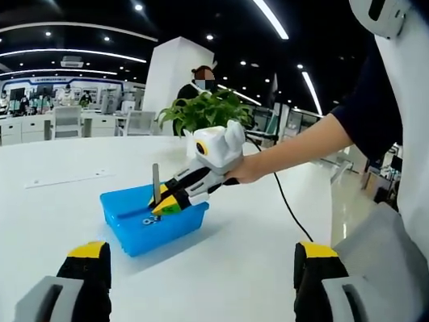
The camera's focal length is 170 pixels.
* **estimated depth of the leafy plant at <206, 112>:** 0.637 metres.
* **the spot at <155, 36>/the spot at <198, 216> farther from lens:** The spot at <155, 36>.
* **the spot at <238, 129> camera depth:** 0.260 metres.
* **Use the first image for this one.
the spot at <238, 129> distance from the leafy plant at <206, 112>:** 0.407 metres.
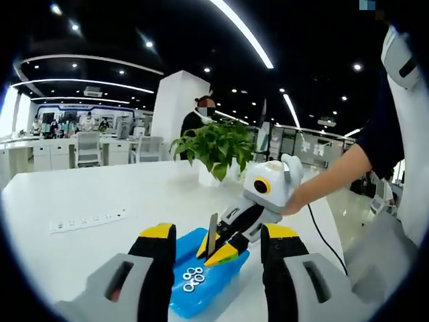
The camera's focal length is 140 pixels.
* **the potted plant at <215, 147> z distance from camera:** 0.584 metres.
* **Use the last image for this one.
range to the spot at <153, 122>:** 3.551 metres.
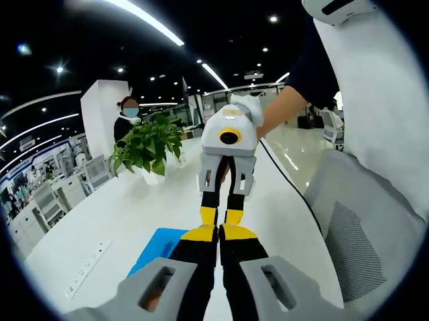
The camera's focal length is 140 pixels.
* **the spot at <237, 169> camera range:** 0.200 metres.
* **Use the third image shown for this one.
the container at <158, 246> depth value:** 0.262 metres.
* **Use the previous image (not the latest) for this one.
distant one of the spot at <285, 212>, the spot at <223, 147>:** The spot at <223, 147>.
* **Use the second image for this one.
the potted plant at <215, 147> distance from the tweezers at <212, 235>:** 0.443 metres.
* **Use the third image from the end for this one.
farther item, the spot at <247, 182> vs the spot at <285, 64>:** The spot at <285, 64>.
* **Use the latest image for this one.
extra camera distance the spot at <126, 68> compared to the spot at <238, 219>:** 2.274 metres.
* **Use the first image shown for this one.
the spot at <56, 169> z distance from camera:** 0.356 metres.
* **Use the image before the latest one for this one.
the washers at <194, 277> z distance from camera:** 0.186 metres.
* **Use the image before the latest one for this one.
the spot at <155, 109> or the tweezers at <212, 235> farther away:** The spot at <155, 109>.
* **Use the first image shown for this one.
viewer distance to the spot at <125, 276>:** 0.161 metres.
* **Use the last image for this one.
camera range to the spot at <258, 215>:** 0.348 metres.
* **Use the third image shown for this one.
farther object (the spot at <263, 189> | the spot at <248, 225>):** The spot at <263, 189>.
